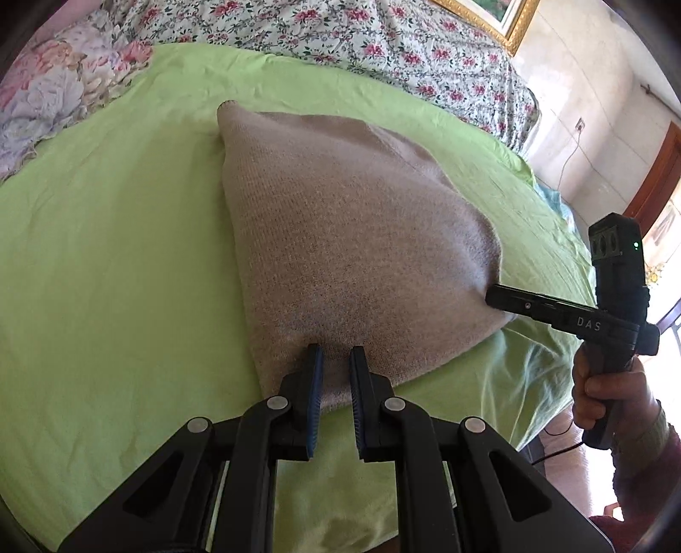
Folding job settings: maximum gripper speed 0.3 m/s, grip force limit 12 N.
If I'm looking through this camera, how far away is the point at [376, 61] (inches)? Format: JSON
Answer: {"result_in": 19.2}
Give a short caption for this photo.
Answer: Two grippers handling a knit garment on a bed
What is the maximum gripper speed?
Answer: The maximum gripper speed is 0.3 m/s.
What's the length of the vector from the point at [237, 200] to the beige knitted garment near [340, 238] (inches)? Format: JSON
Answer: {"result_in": 2.9}
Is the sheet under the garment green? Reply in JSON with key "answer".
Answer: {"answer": "yes"}
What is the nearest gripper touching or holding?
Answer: A brown knitted cloth
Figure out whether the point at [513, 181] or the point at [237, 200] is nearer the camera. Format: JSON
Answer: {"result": "point at [237, 200]"}
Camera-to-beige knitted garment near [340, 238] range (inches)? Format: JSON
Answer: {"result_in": 5.9}
